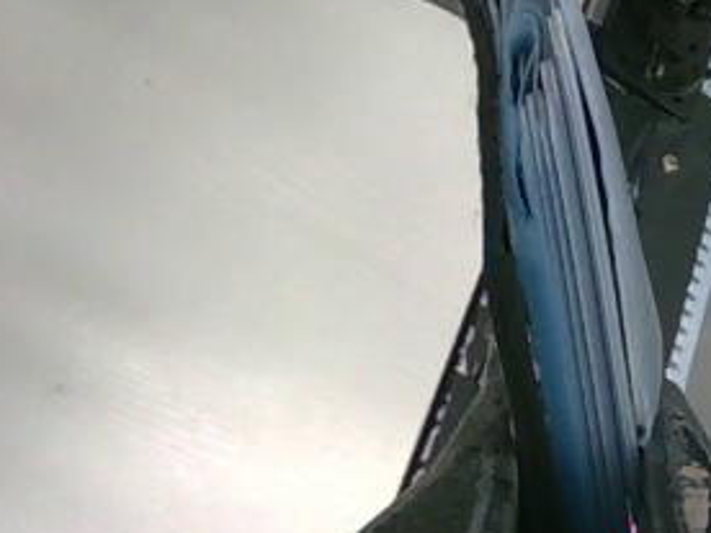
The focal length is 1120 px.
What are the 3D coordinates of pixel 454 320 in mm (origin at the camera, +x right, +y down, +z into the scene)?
(48, 26, 528)

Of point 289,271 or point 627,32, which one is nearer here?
point 289,271

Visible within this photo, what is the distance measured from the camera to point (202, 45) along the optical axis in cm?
51.1

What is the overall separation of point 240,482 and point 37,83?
17.8 cm

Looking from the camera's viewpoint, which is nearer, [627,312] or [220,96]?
[627,312]

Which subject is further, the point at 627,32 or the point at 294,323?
the point at 627,32

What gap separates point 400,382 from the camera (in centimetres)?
50.9

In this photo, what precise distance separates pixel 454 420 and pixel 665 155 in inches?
8.20

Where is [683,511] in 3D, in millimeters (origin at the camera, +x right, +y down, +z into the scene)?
(28, 21, 92)

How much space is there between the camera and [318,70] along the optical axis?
53.3cm

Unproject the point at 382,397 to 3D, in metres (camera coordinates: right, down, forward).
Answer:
(0.014, 0.058, 0.502)

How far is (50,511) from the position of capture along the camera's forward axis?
1.430 feet

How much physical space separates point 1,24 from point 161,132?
7.2 centimetres

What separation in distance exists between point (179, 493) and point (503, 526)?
37.5 centimetres

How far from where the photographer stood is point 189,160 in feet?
1.619

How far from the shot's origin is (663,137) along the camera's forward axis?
61.2 cm

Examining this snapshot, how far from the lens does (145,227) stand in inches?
18.82

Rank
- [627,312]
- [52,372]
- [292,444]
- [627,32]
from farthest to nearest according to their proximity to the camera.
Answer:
[627,32], [292,444], [52,372], [627,312]

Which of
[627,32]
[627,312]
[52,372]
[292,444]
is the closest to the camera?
[627,312]

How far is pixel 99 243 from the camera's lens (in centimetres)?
47.0

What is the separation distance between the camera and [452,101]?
1.839 feet

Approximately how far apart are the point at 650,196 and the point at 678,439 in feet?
1.651

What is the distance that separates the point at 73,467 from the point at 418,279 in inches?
6.68
